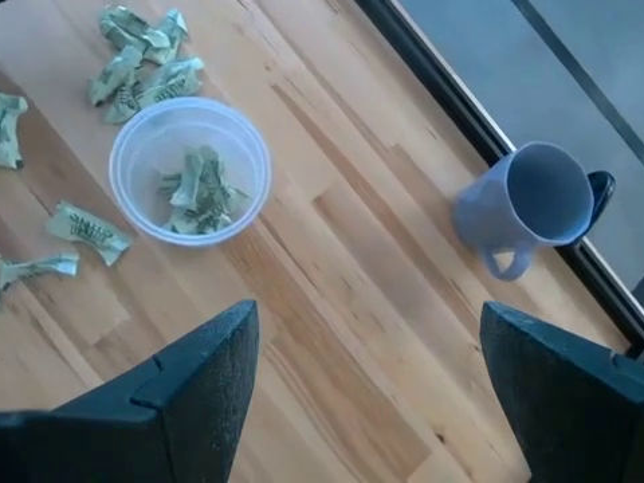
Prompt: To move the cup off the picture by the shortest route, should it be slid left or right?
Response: Right.

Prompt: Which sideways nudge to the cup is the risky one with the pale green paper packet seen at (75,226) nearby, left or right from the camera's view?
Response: Left.

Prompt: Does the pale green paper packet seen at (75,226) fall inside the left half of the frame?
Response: Yes.

